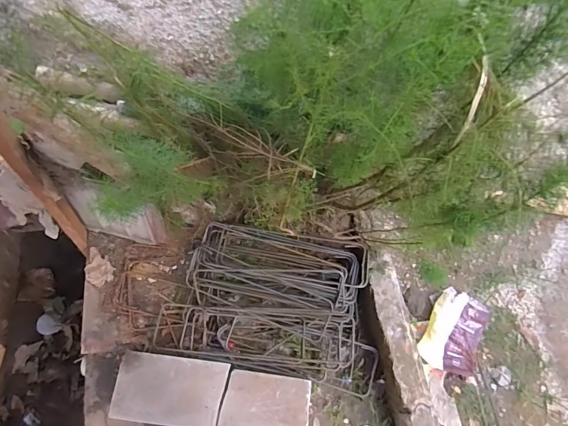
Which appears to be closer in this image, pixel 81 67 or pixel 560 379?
pixel 81 67

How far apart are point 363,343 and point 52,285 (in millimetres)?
1503

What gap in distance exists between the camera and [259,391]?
1133mm

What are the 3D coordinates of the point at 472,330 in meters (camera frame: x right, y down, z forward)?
(0.622, 0.393, 1.278)

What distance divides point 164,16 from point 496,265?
1346mm

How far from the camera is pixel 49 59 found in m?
1.048

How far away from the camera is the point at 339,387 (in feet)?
3.996

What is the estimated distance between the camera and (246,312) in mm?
1300

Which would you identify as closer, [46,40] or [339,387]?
[46,40]

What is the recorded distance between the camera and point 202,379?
1.143 metres

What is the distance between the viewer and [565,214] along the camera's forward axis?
139.5 cm

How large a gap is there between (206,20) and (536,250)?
131.8 centimetres

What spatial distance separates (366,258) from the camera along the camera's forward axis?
1.250 m

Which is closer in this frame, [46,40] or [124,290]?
[46,40]

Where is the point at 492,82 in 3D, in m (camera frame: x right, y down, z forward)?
(0.304, -0.190, 0.586)

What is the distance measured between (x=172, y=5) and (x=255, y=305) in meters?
0.991

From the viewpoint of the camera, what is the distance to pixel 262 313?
4.264ft

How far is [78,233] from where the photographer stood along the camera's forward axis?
4.180ft

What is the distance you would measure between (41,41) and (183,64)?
406mm

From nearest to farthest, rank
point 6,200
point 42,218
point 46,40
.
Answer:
point 46,40 < point 6,200 < point 42,218

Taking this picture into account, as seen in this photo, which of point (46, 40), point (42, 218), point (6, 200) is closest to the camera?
point (46, 40)

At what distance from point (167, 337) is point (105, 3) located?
1.091 meters

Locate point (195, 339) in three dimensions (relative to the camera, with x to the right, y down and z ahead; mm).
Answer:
(-303, 432, 1241)
